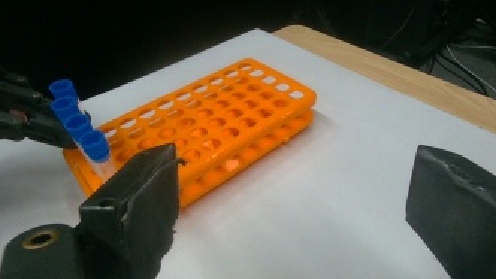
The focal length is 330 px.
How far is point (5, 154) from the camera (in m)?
0.388
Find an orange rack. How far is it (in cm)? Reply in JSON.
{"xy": [236, 114], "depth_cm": 34.5}
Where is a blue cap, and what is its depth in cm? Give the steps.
Pixel: (93, 142)
Edges: (87, 132), (105, 160)
Apparent size = √((105 − 87)² + (160 − 132)²) = 33 px
Physical size ≈ 2.2 cm
Depth = focal length × physical size / apparent size = 330 × 2.2 / 33 = 22.0 cm
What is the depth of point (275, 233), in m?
0.285
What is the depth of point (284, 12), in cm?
154.1
